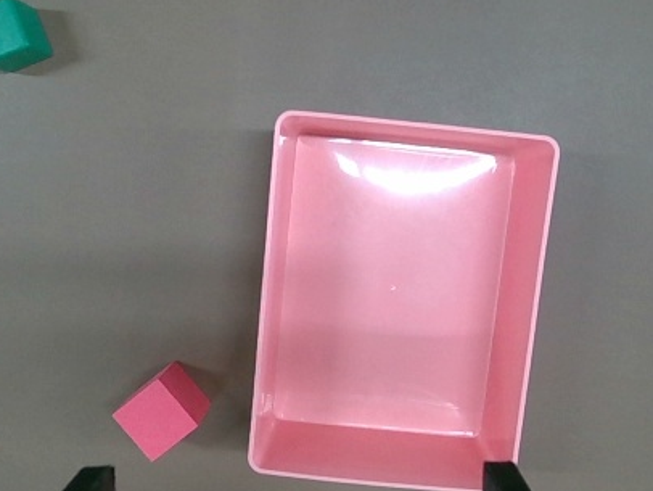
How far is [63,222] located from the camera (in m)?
0.64

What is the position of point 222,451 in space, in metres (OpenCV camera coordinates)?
(-0.109, 0.218, 0.660)

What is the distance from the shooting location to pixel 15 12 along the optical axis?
1.871 feet

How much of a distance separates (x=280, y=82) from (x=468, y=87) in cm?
18.4

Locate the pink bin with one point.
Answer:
(531, 295)

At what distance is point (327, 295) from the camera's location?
0.63m

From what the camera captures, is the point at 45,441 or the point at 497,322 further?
the point at 45,441

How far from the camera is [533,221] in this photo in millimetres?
549

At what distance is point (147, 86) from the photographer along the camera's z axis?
619 mm

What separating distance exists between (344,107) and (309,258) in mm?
154

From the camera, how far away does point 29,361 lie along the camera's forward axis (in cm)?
65.7

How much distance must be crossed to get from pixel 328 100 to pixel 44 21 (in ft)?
0.95

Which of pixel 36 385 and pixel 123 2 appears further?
pixel 36 385

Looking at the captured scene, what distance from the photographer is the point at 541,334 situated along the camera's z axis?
630 millimetres

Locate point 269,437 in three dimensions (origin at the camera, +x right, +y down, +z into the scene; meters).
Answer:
(-0.055, 0.187, 0.608)

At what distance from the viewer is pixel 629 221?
61.4 centimetres

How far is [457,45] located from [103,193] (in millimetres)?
381

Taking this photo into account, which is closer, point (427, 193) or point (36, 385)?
point (427, 193)
